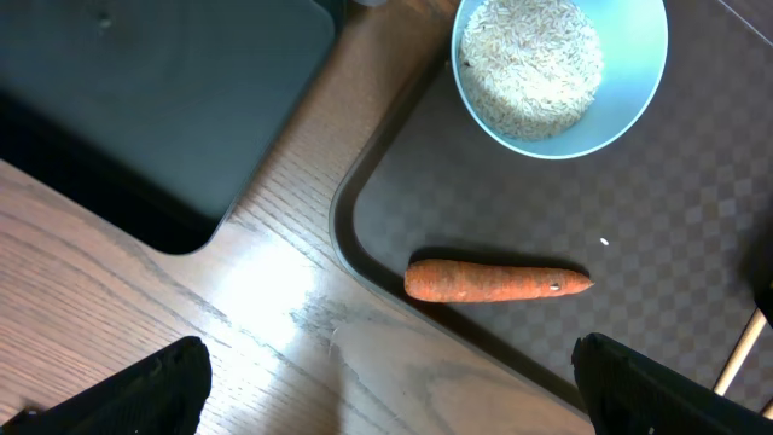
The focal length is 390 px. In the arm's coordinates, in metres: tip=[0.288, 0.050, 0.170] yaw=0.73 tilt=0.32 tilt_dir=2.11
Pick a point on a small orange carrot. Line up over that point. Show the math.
Small orange carrot: at (441, 279)
Going straight down, the gripper lands at: (371, 229)
Error right in the picture ≈ 0.044 m
Error up in the picture ≈ -0.027 m
Picture right, in the arm's axes = (cos(yaw), sin(yaw)) = (cos(0.73), sin(0.73)) = (0.745, 0.667)
Picture up, in the arm's axes = (-sin(yaw), cos(yaw)) = (-0.667, 0.745)
Move = error right × picture right + error up × picture up = 0.044 × (0.745, 0.667) + (-0.027) × (-0.667, 0.745) = (0.051, 0.009) m
Goal = tip + move = (0.288, 0.050) + (0.051, 0.009) = (0.339, 0.059) m
Length of the move = √(0.051² + 0.009²) = 0.052 m
Lined up before the move (within 0.02 m)? 0.052 ≥ 0.02, so no
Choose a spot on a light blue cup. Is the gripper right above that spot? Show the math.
Light blue cup: at (629, 19)
Going straight down, the gripper lands at: (371, 229)
Error right in the picture ≈ 0.149 m
Error up in the picture ≈ 0.131 m
Picture right, in the arm's axes = (cos(yaw), sin(yaw)) = (cos(0.73), sin(0.73)) = (0.745, 0.667)
Picture up, in the arm's axes = (-sin(yaw), cos(yaw)) = (-0.667, 0.745)
Move = error right × picture right + error up × picture up = 0.149 × (0.745, 0.667) + 0.131 × (-0.667, 0.745) = (0.024, 0.197) m
Goal = tip + move = (0.288, 0.050) + (0.024, 0.197) = (0.312, 0.247) m
Length of the move = √(0.024² + 0.197²) = 0.198 m
Lined up (within 0.02 m)? 0.198 ≥ 0.02, so no
